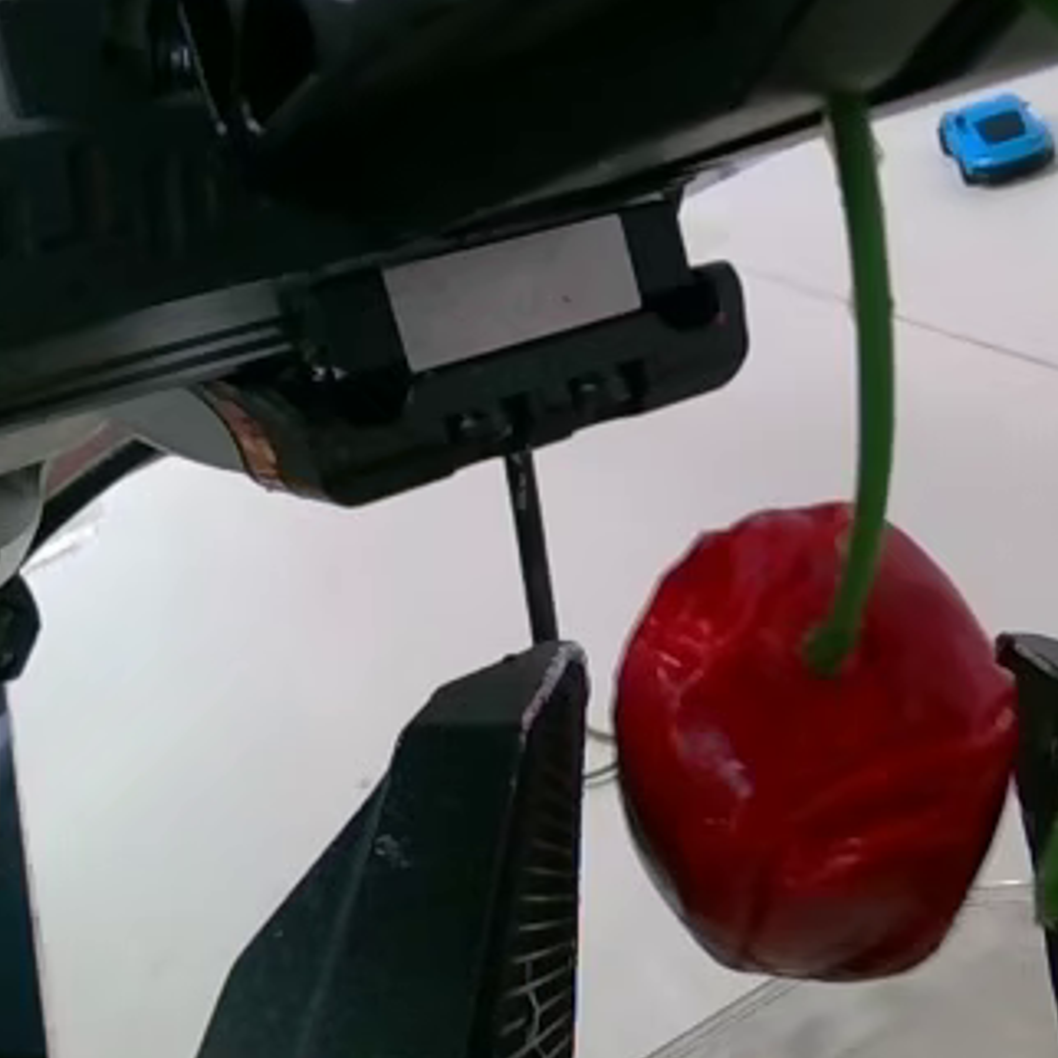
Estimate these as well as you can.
Q: How far away from the viewer does the stem located at (832, 639) sit? Give it in millimeters. Leave out the unit.
A: 75
Q: How far away from the viewer does the red cherry located at (813, 813) sit? Give it in millimeters. Leave out the unit.
A: 73
Q: How wide must the gripper open to fit around the red cherry located at (813, 813)? Give it in millimeters. Leave out the unit.
A: 24
